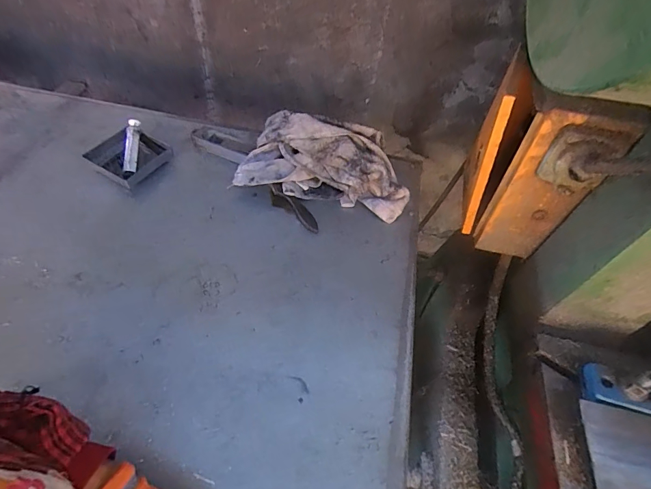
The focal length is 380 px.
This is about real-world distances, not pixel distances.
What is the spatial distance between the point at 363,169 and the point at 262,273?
23.9 centimetres

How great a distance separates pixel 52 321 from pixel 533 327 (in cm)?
69.5

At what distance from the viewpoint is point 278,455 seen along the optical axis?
1.402ft

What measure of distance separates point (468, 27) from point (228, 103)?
2.901 ft

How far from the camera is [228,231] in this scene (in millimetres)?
612

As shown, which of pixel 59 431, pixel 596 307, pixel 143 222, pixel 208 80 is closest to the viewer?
pixel 59 431

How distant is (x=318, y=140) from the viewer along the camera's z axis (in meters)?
0.629

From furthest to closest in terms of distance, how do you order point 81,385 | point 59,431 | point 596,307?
point 596,307, point 81,385, point 59,431

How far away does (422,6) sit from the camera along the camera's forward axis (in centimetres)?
105.3

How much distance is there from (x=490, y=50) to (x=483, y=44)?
27 millimetres

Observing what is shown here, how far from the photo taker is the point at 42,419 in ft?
1.060

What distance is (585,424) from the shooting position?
1.492 ft

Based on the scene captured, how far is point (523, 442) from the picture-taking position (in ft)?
1.872

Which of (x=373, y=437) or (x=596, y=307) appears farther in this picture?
(x=596, y=307)

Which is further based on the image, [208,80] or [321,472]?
[208,80]

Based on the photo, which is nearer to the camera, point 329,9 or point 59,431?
point 59,431

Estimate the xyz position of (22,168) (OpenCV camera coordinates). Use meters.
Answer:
(-0.513, -0.129, 0.649)

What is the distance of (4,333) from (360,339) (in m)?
0.461

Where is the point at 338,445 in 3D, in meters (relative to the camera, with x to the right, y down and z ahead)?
(0.014, 0.229, 0.436)

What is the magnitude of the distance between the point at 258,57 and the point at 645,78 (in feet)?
4.228

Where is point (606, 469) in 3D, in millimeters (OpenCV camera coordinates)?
(311, 248, 423)

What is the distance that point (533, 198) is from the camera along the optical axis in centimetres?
58.5

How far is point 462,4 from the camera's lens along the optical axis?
3.393 feet
